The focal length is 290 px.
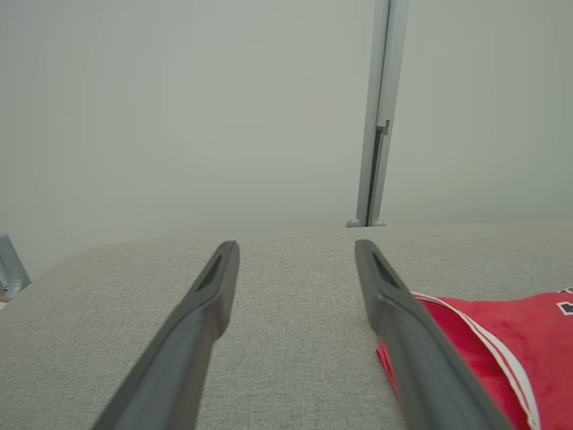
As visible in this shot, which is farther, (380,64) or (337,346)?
(380,64)

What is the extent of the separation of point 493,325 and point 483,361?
0.033 metres

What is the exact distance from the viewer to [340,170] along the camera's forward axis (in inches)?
29.88

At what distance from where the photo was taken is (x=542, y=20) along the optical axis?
0.601 meters

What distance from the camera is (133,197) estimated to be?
0.779 meters

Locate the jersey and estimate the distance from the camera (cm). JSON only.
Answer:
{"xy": [548, 352], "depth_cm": 19.3}

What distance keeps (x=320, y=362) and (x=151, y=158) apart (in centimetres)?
66.9

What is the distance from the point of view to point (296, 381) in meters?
0.220

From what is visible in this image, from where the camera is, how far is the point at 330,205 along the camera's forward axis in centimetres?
79.9

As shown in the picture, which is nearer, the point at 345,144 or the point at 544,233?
the point at 544,233

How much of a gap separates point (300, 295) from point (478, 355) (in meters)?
0.169

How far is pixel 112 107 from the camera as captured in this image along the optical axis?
0.688 m

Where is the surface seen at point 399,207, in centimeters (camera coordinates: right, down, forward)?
(30.9, -2.0, 78.9)

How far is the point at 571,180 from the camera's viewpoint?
74.8cm

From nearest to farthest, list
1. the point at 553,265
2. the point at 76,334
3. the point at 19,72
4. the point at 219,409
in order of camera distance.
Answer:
the point at 219,409, the point at 76,334, the point at 553,265, the point at 19,72

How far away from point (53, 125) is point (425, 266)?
836 mm

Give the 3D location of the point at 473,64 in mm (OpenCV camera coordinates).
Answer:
(422, -341, 642)

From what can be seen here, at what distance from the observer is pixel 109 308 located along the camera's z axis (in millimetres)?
315
